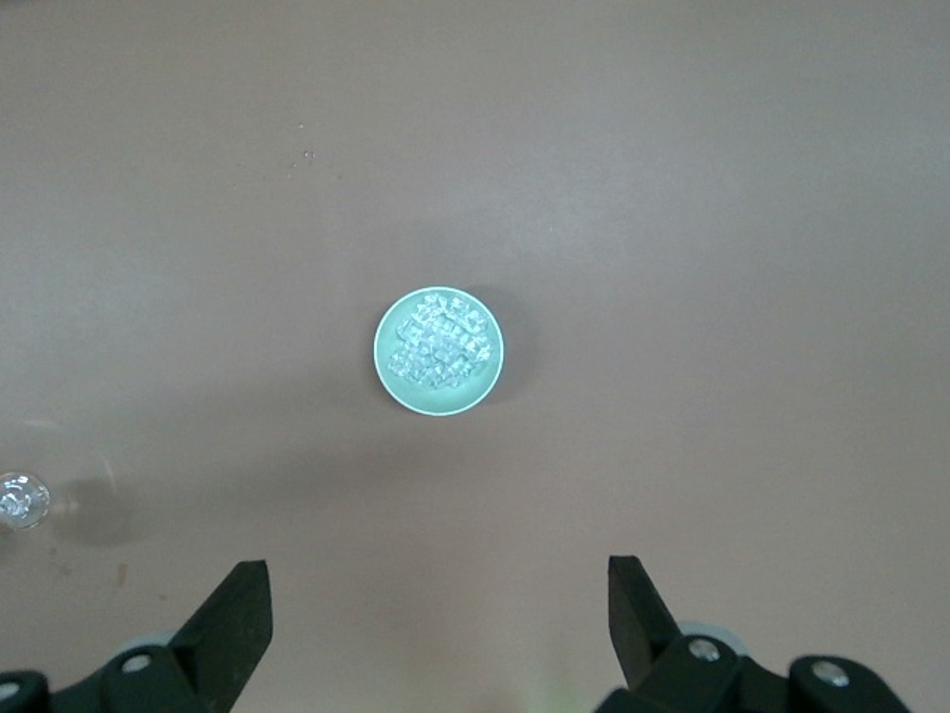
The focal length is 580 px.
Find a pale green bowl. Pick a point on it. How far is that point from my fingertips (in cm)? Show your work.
Where the fingertips would meet: at (440, 568), depth ≈ 16.4 cm
Pale green bowl: at (434, 401), depth ≈ 61.4 cm
Ahead = object depth − fingertip depth = 61.4 − 16.4 = 45.0 cm
Right of the fingertips ≈ -3.6 cm
Down from the fingertips ≈ -1.4 cm
Distance = √(ahead² + right² + down²) = √(45.0² + (-3.6)² + (-1.4)²) = 45.2 cm
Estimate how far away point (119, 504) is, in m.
0.664
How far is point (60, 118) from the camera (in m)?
0.605
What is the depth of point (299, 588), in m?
0.682
